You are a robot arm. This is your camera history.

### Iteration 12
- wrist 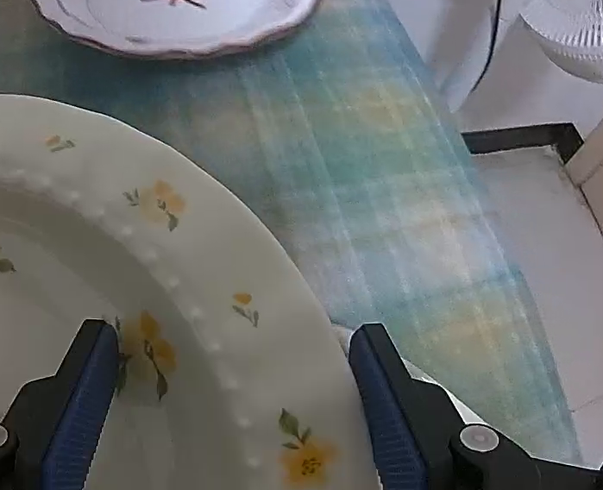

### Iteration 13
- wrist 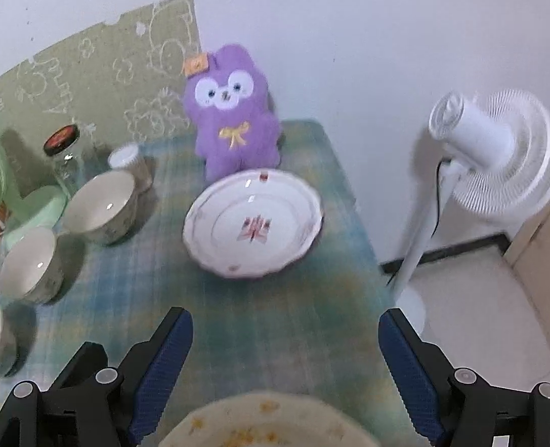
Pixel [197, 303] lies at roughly 0.35 m from the camera.
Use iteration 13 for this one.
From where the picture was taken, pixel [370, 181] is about 0.75 m away.
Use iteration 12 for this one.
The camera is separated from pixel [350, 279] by 0.23 m.
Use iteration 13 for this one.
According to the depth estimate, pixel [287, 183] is 0.43 m from the camera.
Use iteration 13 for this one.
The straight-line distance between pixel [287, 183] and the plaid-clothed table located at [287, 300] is 0.17 m.
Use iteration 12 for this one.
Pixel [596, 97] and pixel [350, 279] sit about 1.17 m from each other.
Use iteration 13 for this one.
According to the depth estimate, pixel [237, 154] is 0.45 m from the camera.
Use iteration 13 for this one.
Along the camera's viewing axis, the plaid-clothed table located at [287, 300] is 0.34 m out.
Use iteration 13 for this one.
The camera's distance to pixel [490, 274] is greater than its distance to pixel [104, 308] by 0.70 m.
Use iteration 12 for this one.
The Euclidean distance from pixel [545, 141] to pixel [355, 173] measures 1.20 m.
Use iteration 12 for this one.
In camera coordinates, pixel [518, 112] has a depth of 1.11 m.
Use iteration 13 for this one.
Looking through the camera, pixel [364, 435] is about 0.20 m away.
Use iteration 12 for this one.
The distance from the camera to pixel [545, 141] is 1.27 m.
